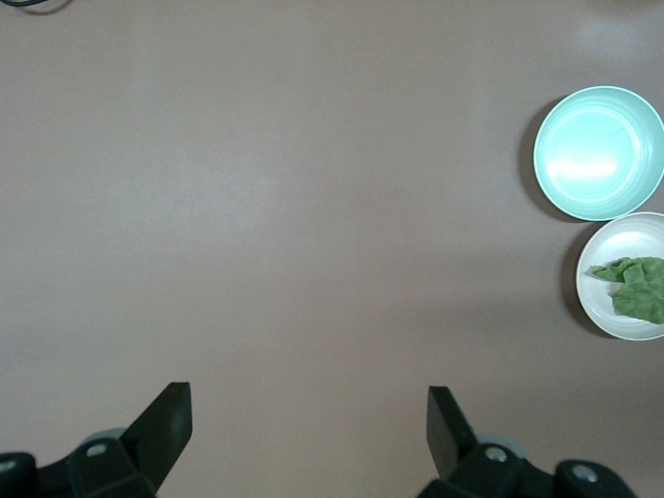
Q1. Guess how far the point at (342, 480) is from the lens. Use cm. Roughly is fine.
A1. ~67 cm

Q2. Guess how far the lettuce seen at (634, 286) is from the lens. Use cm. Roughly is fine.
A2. ~62 cm

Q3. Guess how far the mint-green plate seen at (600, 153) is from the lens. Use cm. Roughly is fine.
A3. ~61 cm

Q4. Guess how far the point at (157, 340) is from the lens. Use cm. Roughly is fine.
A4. ~66 cm

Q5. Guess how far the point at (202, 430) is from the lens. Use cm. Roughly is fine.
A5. ~67 cm

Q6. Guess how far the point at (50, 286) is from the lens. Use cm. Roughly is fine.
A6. ~65 cm

